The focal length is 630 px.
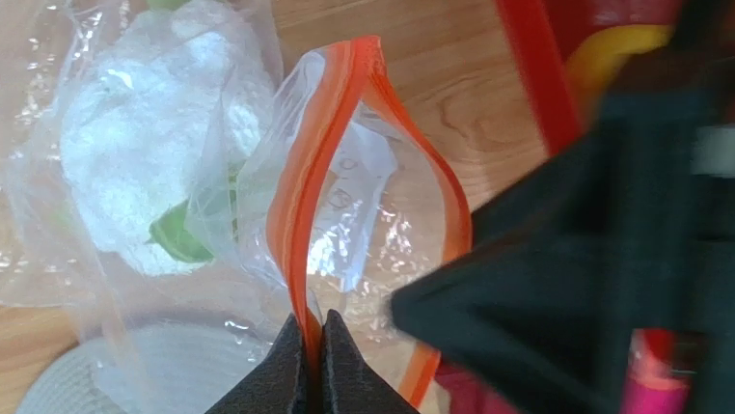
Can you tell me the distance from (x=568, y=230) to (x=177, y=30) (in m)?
0.174

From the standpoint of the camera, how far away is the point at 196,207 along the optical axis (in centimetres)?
26.5

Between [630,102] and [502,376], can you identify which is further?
[502,376]

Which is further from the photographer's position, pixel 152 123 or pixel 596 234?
pixel 152 123

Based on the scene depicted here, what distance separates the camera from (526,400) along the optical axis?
17.1cm

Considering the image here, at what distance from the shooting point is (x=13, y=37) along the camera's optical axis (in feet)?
0.926

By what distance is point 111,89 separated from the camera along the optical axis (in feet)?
0.817

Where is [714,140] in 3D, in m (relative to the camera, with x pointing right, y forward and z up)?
(0.058, 0.111, 0.011)

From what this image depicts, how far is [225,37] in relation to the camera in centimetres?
24.6

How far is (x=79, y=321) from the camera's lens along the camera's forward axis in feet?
1.079

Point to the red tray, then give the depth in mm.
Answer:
[517, 21], 230 mm

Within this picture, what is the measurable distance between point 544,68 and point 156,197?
163 mm

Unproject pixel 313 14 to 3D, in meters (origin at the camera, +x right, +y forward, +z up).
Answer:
(-0.027, 0.303, 0.091)

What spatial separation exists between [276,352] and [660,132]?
0.254 ft

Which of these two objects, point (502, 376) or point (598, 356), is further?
point (502, 376)

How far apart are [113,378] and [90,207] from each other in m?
0.122

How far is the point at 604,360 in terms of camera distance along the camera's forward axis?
5.78 inches

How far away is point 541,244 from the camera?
147 millimetres

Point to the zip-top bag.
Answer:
(14,65)
